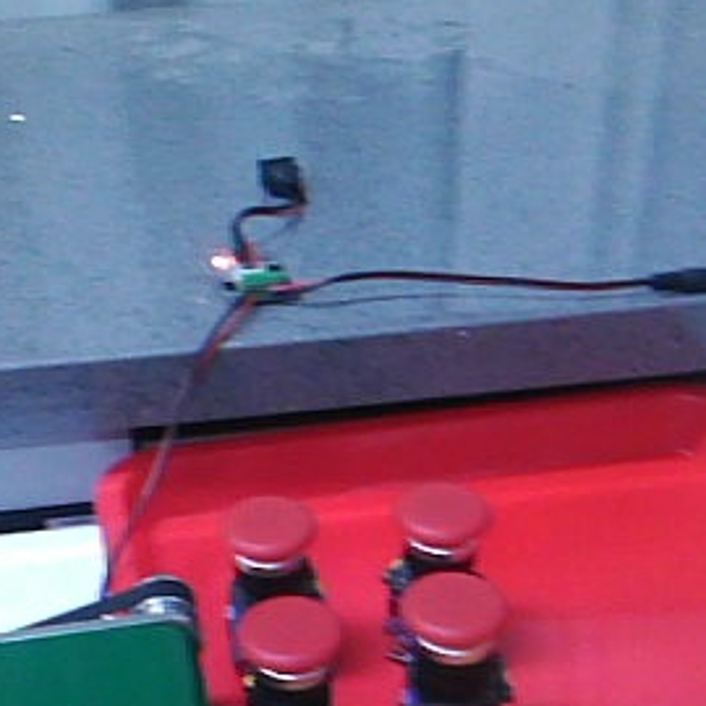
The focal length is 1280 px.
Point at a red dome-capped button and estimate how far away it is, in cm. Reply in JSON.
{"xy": [291, 634], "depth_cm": 44.6}
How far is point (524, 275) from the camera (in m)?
0.631
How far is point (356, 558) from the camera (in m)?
0.601
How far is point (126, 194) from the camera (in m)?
0.741
